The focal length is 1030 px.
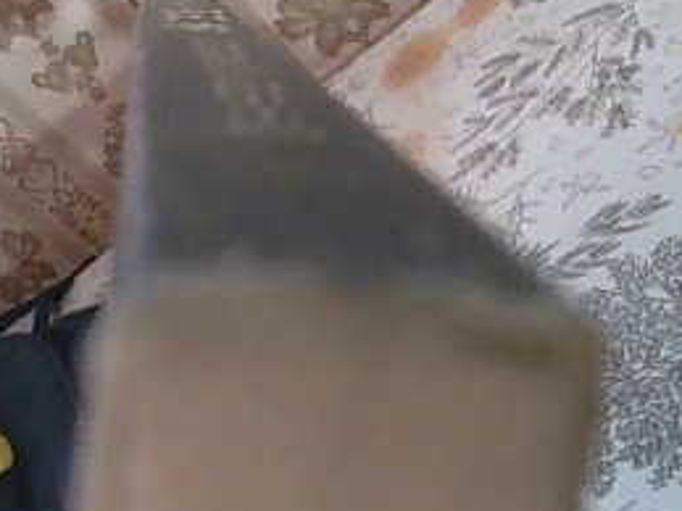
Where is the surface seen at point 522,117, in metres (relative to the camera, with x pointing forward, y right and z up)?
(0.487, 0.078, 0.059)

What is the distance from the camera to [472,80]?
527 millimetres

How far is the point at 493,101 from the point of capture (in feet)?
1.661

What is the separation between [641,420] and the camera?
349mm

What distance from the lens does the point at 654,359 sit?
362 mm

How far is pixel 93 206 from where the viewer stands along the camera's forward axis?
687 mm

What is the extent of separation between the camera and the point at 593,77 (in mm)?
473

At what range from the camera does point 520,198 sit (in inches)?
17.85

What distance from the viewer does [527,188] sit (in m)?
0.453

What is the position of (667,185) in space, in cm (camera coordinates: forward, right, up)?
(40.8, 11.7, 2.4)

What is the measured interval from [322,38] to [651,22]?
0.222 m

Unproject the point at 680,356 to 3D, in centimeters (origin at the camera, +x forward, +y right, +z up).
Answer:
(35.6, 10.9, -3.4)

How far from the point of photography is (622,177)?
42.5 cm
